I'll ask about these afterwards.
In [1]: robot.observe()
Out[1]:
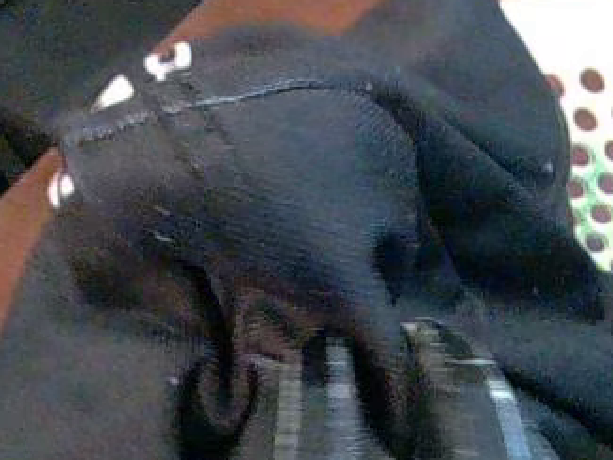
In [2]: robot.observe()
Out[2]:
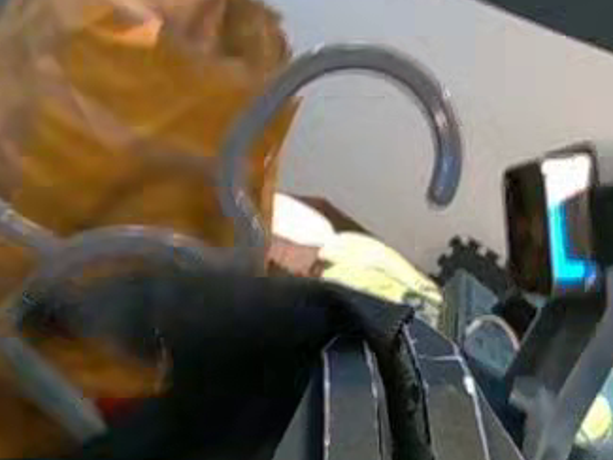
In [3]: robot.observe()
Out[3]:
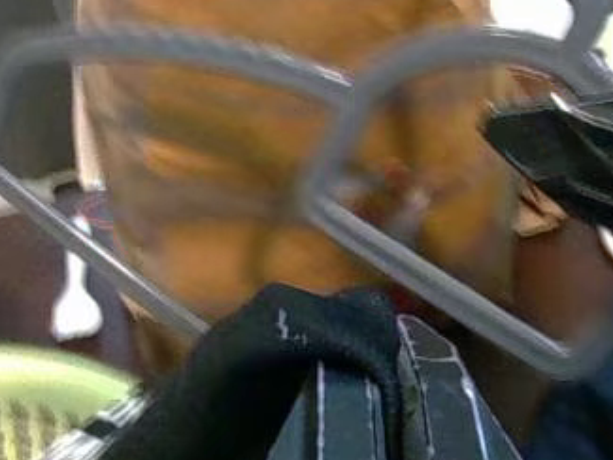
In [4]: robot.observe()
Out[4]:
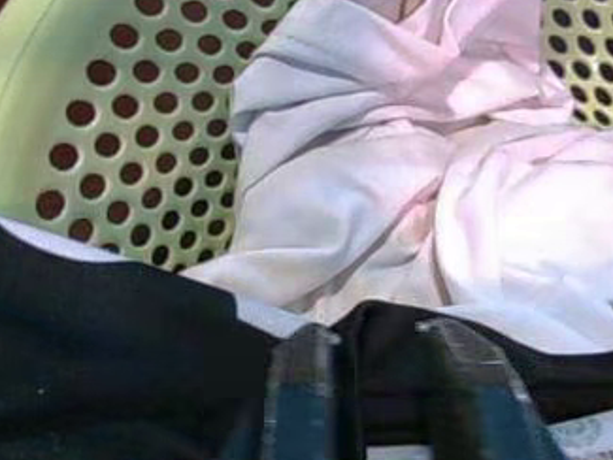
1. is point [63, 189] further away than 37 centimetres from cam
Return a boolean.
False
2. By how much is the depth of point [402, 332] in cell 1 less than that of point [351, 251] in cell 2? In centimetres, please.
64.0 centimetres
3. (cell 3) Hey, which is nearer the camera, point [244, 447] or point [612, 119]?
Point [244, 447]
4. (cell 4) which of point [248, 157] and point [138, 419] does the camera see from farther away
Point [248, 157]
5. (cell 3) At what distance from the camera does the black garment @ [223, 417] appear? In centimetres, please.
Roughly 10.0 centimetres
